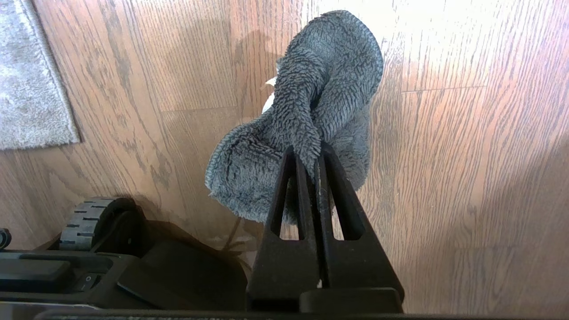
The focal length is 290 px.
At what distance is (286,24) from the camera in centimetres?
40.8

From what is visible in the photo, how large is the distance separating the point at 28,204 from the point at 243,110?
470mm

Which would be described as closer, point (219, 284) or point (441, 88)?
point (441, 88)

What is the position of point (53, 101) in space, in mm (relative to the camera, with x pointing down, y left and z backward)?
(-91, 366, -454)

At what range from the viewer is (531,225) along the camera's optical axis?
0.537m

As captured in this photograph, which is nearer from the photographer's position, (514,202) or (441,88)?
(441,88)

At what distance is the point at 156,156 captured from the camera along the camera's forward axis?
50.0cm

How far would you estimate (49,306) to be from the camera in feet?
1.026

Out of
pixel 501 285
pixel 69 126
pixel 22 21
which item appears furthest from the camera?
pixel 501 285

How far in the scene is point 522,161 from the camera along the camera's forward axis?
0.485 meters

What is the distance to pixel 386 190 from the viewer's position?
51.1 cm

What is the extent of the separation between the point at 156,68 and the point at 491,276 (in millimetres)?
752

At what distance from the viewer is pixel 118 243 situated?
47.5 centimetres

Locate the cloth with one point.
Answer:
[311, 102]

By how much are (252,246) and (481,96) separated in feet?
1.561

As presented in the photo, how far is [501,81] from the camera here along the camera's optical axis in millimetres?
432

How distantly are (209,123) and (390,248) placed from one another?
0.419 metres

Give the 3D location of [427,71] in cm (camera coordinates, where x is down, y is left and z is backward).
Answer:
(-13.1, -21.7, -42.8)
